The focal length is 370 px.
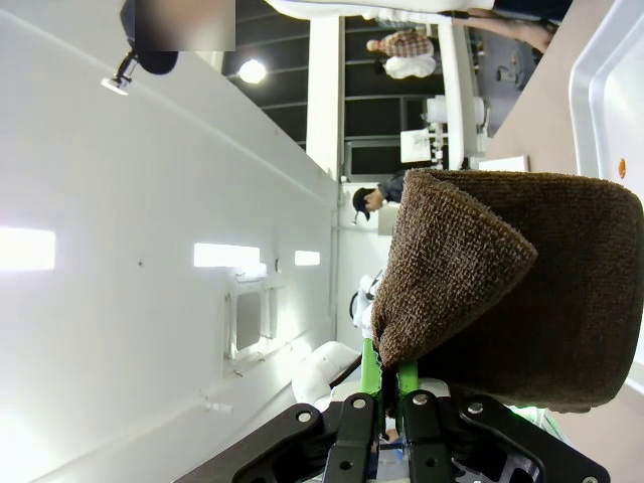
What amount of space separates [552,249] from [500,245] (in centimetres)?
3.3

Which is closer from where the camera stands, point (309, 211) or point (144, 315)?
point (144, 315)

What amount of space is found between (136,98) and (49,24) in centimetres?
76.3

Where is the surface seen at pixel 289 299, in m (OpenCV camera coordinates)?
(-0.318, 0.548, 4.251)

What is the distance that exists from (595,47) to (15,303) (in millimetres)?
1861

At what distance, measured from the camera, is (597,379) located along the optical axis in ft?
0.354

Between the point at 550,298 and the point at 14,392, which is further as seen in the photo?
the point at 14,392

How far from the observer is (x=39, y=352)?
126.7 centimetres

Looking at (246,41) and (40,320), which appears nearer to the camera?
(40,320)

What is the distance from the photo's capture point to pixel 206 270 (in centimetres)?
268.3

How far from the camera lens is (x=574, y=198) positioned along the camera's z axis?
10.6 cm

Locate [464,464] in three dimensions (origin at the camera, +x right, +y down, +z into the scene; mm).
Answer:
(42, 60, 86)

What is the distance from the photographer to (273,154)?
3817 millimetres

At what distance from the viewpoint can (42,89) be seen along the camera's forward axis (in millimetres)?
1227

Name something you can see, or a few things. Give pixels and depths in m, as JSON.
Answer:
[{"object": "table", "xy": [543, 102], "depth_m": 0.511}]

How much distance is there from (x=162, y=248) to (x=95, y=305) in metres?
0.653

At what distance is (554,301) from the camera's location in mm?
113

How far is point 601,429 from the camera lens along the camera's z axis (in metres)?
0.288
